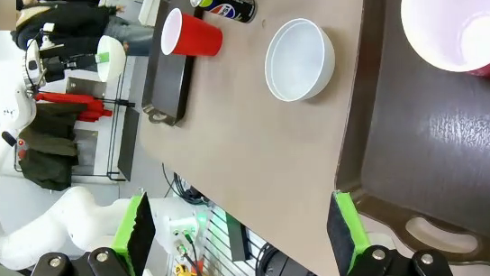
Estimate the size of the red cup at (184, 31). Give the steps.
True size ~ 12.4 cm
Edges: (162, 31), (222, 33)
Size in pixels = sqrt((222 - 162)**2 + (33 - 31)**2) = 60 px
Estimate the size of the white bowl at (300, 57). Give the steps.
True size ~ 11.4 cm
Edges: (299, 18), (299, 99)
Size in pixels = 99 - 18 = 81 px
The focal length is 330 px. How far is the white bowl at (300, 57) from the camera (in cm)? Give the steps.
Distance = focal length * true size / size in pixels = 330 * 11.4 / 81 = 46.4 cm
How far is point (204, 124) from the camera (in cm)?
70.1
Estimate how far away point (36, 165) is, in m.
2.789
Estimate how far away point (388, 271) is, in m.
0.084
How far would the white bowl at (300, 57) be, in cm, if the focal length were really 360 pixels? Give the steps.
Distance = focal length * true size / size in pixels = 360 * 11.4 / 81 = 50.7 cm
